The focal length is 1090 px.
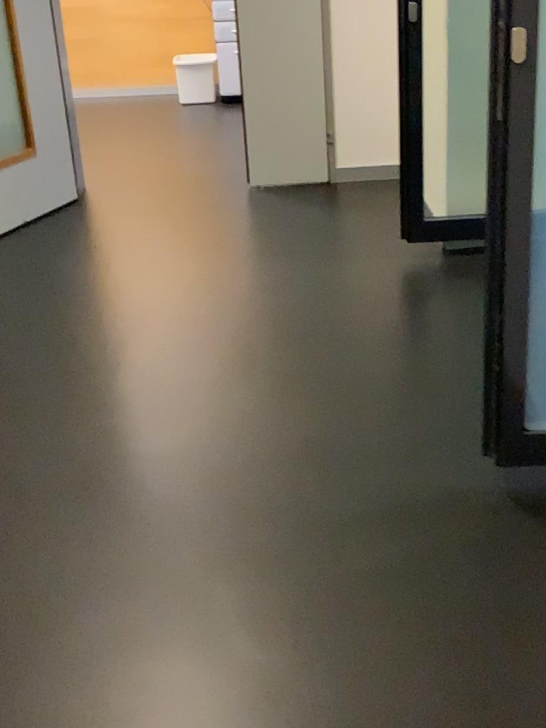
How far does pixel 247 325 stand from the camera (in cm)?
386

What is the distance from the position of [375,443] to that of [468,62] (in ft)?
5.69

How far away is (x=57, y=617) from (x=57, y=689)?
9.4 inches

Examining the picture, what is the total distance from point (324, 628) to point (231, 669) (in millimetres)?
216

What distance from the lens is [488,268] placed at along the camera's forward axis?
2452 millimetres

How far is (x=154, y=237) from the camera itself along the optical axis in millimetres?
5005

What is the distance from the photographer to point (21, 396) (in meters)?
3.44

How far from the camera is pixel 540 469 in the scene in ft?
8.51

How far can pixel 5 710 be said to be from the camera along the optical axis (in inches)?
81.8

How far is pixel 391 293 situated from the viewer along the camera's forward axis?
159 inches

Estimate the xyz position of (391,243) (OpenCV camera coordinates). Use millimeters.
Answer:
(508, -521, 4673)

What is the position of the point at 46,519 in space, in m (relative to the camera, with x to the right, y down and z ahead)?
(-0.55, 0.38, 2.72)

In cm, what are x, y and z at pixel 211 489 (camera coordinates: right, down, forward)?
(-16, 32, 280)

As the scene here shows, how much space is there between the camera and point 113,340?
383cm

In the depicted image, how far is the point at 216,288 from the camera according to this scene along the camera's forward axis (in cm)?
426
